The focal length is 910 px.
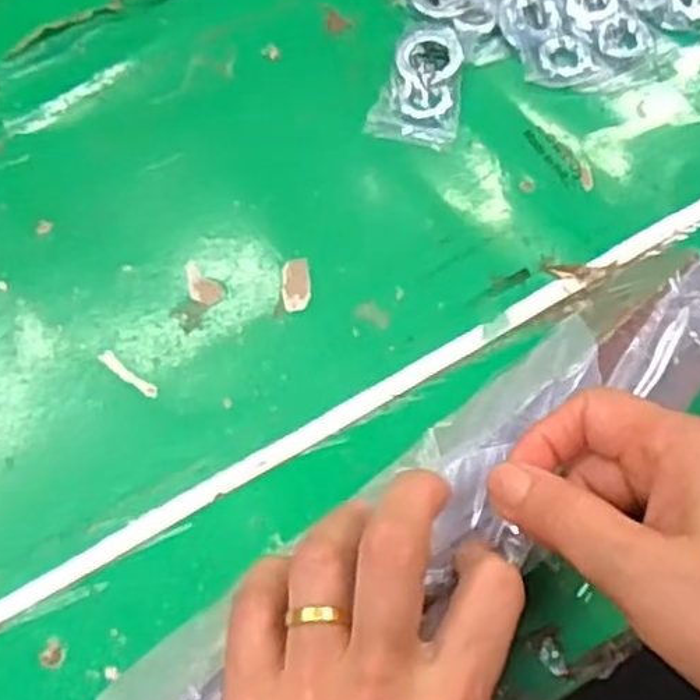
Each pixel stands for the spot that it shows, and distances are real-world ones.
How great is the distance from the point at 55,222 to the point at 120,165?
0.045 m

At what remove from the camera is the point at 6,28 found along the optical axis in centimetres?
52.8

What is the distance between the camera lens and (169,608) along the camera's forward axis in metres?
0.400

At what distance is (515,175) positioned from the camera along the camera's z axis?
467mm

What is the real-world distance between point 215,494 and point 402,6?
286 millimetres

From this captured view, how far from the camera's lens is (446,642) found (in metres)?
0.274

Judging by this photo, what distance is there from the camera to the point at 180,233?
1.554 ft

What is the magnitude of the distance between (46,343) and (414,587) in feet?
0.843

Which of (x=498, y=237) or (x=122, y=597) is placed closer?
(x=122, y=597)

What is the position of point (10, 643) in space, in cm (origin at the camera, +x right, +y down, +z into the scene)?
(-14.4, 12.5, 39.8)

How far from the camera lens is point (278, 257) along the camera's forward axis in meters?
0.462

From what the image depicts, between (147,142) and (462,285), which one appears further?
(147,142)

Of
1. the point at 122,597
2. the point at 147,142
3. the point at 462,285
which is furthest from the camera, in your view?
the point at 147,142

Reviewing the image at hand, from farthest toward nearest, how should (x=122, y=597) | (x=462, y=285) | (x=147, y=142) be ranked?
(x=147, y=142) → (x=462, y=285) → (x=122, y=597)

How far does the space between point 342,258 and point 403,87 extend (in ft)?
0.341

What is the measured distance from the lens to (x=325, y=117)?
49.2 centimetres

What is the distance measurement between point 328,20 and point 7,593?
0.339m

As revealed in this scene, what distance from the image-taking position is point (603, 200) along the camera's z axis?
45.9 centimetres

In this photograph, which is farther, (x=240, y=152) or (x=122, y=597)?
(x=240, y=152)

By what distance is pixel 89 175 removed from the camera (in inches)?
19.32

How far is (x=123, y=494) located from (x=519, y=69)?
0.983 ft

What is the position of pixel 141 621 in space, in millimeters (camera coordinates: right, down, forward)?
(-89, 117, 399)

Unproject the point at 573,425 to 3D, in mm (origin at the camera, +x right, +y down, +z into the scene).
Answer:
(79, 27, 315)
